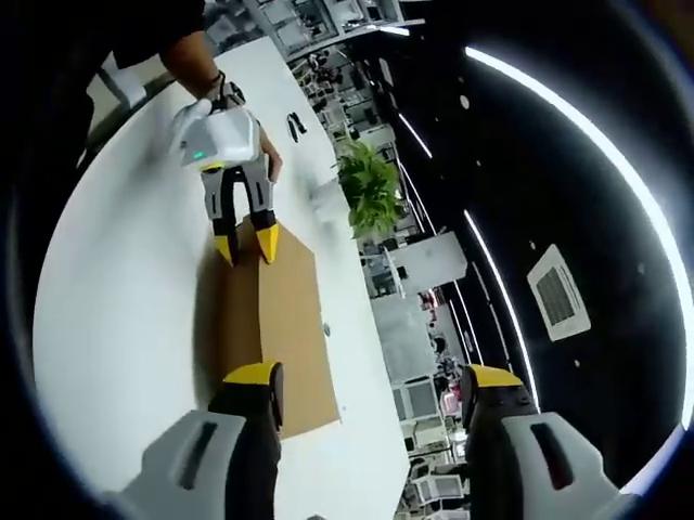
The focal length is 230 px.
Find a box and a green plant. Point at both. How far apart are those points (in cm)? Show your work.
Box: at (268, 309), depth ≈ 24.4 cm
Green plant: at (367, 178), depth ≈ 69.1 cm
Gap in the image plane ≈ 34.7 cm
Depth gap = 69.1 - 24.4 = 44.7 cm
Straight-line distance = sqrt(gap in the image plane^2 + depth gap^2) = sqrt(34.7^2 + 44.7^2) = 56.6 cm
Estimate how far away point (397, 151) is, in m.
4.99
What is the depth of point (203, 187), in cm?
28.9
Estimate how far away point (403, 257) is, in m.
5.45
